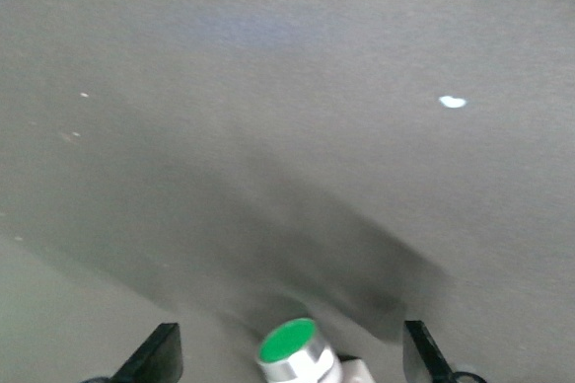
- side offset the green-capped white button at pixel (296, 351): right by 0.1 inches
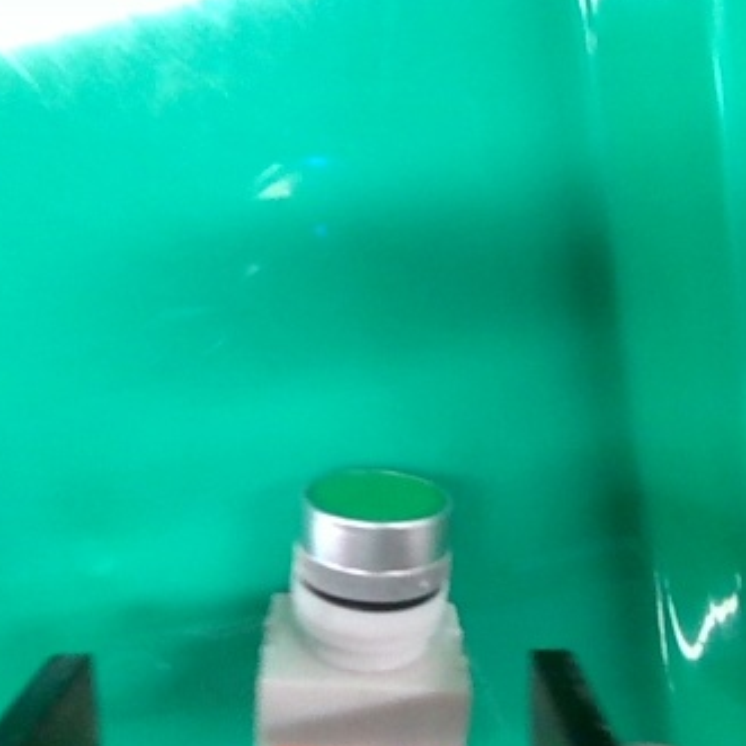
- side offset the round green-capped white button at pixel (363, 629): right by 0.4 inches
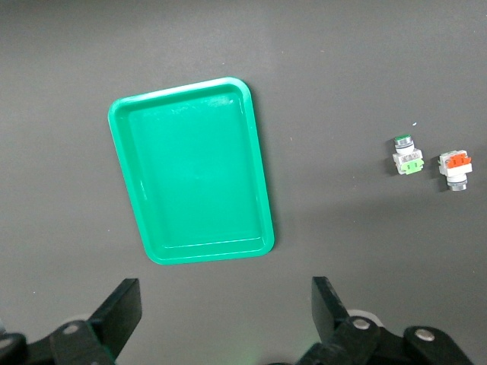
- side offset the tray at pixel (194, 175): left by 3.5 inches
